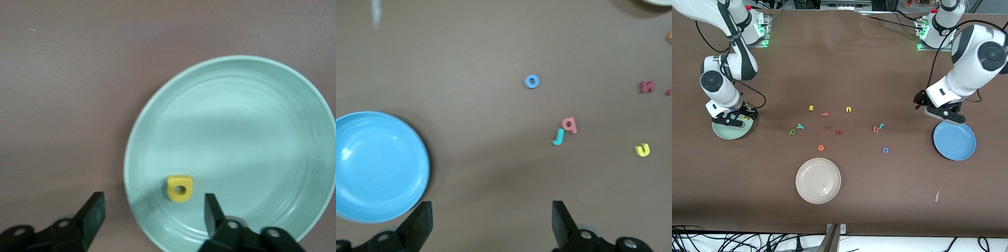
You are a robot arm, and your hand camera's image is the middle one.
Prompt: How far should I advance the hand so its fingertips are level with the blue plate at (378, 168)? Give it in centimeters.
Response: 20.4

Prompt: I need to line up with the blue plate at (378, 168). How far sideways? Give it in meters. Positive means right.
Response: -0.223

